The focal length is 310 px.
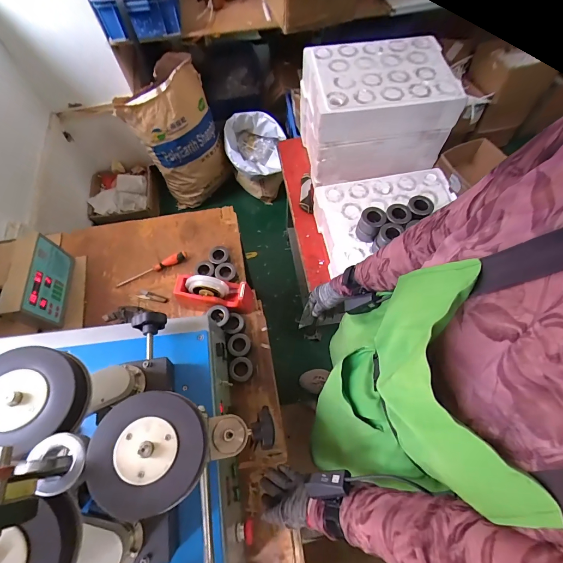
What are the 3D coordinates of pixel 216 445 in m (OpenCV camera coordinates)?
(-0.100, 0.250, 0.478)

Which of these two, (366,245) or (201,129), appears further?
(201,129)

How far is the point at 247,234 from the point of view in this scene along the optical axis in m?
1.75

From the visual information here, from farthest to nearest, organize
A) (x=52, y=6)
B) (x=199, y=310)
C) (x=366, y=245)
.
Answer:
1. (x=52, y=6)
2. (x=199, y=310)
3. (x=366, y=245)

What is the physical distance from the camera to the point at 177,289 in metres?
0.84

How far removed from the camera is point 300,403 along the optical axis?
1.35 m

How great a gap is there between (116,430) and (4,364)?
6.86 inches

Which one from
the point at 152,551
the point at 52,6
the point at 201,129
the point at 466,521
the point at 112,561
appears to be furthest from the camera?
the point at 201,129

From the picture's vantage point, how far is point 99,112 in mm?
1432

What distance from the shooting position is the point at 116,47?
1272mm

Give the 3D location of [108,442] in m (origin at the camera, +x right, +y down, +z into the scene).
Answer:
(-0.207, 0.193, 0.376)

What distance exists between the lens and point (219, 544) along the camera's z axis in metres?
0.51

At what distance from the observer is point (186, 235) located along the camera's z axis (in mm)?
993

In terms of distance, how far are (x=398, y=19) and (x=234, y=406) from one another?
1.80 metres

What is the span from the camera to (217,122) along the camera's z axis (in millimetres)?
1804

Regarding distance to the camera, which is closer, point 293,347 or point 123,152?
point 293,347

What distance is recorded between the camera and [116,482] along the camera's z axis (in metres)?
0.36

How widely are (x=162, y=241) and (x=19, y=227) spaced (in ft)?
1.72

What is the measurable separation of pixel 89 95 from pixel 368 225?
1.42 m

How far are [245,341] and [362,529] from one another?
478 mm

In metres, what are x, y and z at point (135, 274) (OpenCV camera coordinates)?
(-0.450, -0.020, 0.963)

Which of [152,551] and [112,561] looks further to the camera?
[152,551]

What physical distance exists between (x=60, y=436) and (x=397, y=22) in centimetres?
195.5
